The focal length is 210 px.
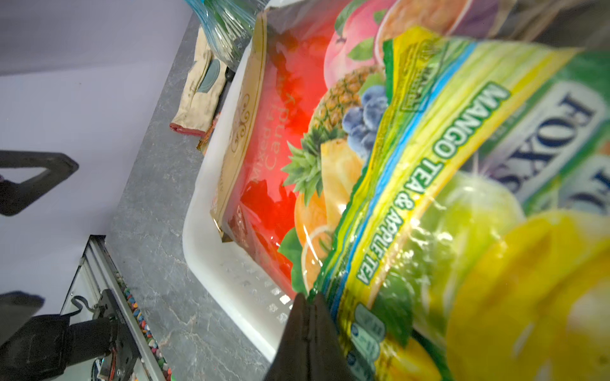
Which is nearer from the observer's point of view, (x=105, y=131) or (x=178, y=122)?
(x=178, y=122)

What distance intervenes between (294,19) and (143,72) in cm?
63.8

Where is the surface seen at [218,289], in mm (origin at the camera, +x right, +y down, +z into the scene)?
(-72, 79, 176)

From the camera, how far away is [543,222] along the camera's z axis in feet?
0.173

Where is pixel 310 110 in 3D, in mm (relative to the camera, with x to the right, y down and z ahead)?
(2, -35, 108)

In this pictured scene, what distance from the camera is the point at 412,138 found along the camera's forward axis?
0.226 feet

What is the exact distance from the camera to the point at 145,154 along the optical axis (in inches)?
20.66

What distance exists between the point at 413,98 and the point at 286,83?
2.95 inches

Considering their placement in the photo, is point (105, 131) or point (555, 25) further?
point (105, 131)

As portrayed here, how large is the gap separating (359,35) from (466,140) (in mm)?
67

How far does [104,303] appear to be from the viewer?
0.454m

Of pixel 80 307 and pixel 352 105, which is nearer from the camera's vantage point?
pixel 352 105

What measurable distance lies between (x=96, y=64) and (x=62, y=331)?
0.519m

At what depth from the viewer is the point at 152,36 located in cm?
55.9

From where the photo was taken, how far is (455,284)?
0.060 m

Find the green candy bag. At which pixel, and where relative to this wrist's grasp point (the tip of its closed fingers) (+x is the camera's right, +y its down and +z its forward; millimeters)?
(461, 197), offset (43, -48, -36)

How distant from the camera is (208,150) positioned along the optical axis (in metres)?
0.195

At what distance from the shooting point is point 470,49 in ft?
0.221
